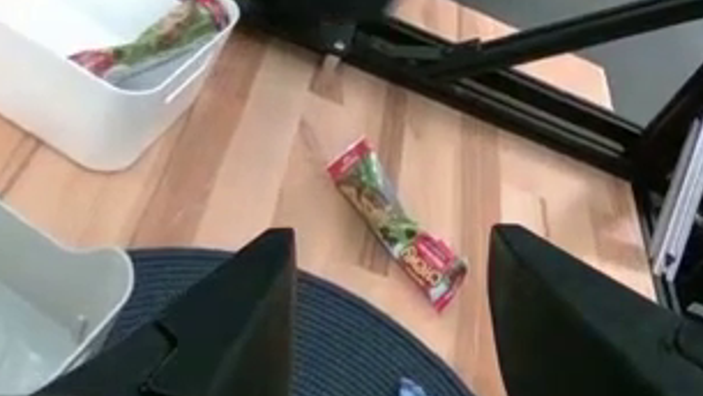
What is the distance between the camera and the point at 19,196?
0.437 meters

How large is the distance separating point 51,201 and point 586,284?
413 millimetres

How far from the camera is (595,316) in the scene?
78 millimetres

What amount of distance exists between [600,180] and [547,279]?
2.119 ft

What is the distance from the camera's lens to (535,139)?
69.5 cm

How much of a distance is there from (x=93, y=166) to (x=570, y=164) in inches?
16.97

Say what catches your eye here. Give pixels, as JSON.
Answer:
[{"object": "small white plastic bin", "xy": [61, 33]}]

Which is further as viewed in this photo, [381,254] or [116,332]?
[381,254]

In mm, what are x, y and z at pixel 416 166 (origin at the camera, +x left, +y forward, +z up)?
(-51, 603, 26)

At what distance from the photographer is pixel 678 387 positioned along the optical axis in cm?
6.4

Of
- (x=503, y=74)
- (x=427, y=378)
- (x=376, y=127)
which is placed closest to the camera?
(x=427, y=378)

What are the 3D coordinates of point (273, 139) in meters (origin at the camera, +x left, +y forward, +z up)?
(0.059, 0.558, 0.045)

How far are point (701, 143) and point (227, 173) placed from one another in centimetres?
41.2

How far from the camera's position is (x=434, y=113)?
26.04 inches

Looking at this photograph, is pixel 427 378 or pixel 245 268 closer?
pixel 245 268

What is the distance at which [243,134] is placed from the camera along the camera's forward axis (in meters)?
0.549

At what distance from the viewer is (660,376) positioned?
6.6 cm

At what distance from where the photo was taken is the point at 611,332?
2.92 inches
